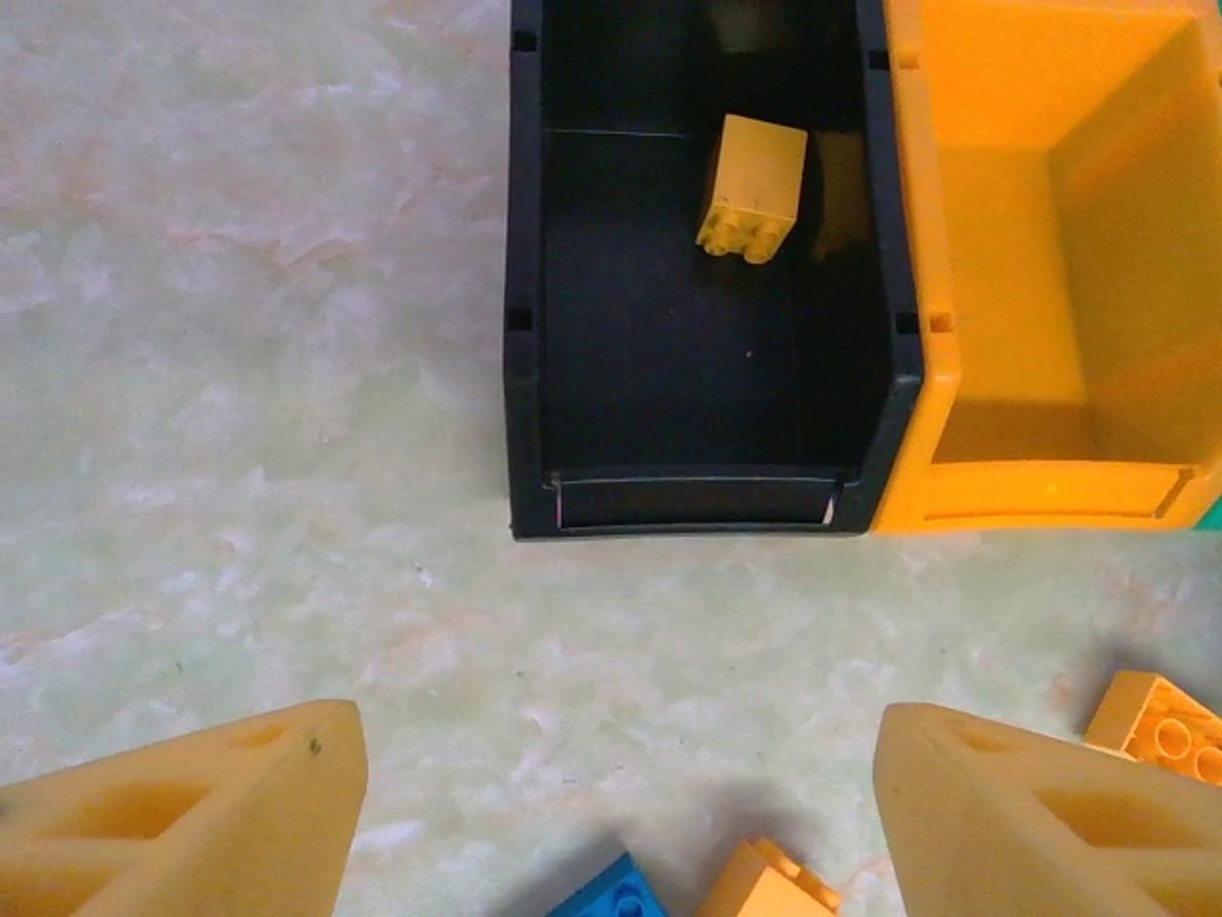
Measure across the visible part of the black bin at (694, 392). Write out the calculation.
True size: about 11.8 cm
Opposite edges: (506, 269), (909, 269)
Apparent size = 909 - 506 = 403 px
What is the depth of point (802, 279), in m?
0.284
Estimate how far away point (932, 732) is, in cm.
8.0
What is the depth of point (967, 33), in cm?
25.6
